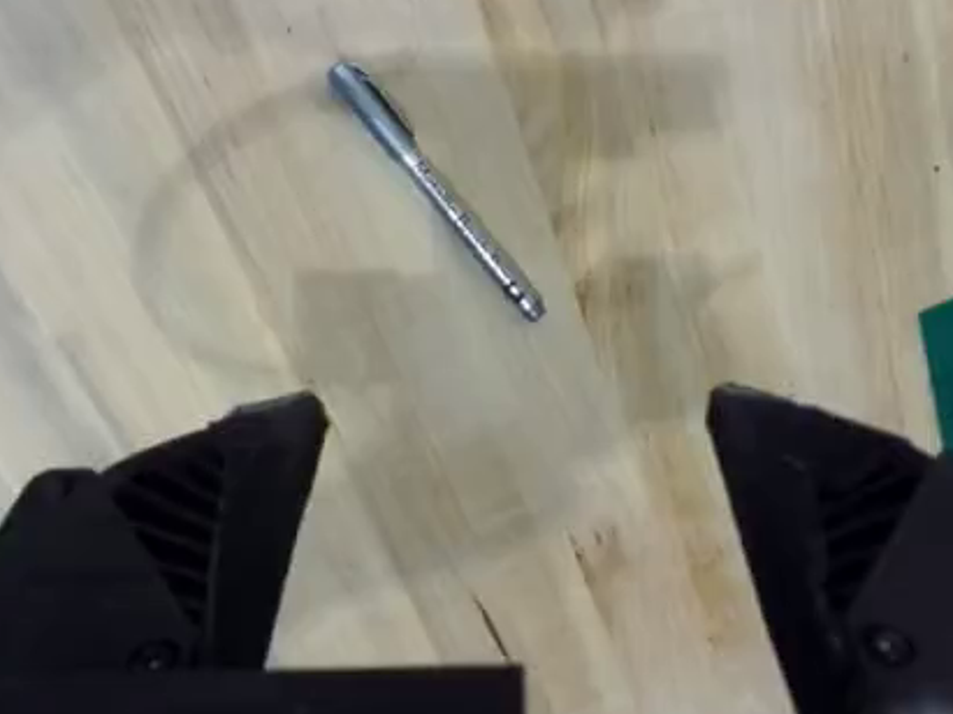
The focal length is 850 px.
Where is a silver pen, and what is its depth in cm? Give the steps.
Pixel: (353, 86)
Endpoints: (335, 65), (543, 311)
Span in pixels = √((543 - 335)² + (311 - 65)²) = 322 px
Physical span ≈ 14.0 cm
Depth = focal length · physical span / span in pixels = 850 · 14.0 / 322 = 37.0 cm
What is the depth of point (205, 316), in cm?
38.2
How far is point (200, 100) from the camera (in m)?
0.35
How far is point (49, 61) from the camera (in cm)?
33.6
